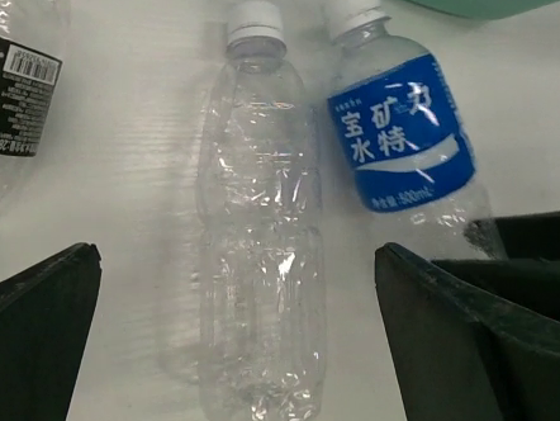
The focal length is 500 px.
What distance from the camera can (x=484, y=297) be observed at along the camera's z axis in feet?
0.333

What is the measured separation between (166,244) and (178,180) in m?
0.035

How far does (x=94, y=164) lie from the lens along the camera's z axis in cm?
24.6

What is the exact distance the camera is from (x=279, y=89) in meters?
0.277

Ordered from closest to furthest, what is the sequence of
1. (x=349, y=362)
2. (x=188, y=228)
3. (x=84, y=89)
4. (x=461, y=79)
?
(x=84, y=89), (x=188, y=228), (x=349, y=362), (x=461, y=79)

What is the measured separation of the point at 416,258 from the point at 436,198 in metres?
0.130

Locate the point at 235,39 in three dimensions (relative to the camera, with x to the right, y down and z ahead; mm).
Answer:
(-24, -89, 255)

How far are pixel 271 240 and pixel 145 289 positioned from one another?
7.7cm

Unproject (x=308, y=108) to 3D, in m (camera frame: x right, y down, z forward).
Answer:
(0.016, -0.059, 0.288)

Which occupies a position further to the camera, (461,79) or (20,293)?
(461,79)

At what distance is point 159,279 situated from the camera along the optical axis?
0.262m

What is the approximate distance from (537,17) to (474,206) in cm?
24.0

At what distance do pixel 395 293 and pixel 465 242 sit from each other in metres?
0.145

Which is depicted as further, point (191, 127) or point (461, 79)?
point (461, 79)

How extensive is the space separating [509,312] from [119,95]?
0.217 metres

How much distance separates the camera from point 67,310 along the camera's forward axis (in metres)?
0.125

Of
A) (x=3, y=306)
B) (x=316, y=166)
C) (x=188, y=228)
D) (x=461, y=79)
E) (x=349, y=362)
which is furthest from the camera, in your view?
(x=461, y=79)

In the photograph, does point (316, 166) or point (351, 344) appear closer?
point (316, 166)

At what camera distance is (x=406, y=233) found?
0.282 metres

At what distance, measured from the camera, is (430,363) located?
0.109 m

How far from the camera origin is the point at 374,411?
1.088 feet

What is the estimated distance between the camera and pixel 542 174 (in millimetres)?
413

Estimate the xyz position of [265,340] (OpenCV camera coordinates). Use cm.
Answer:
(-0.9, 7.6, 29.2)
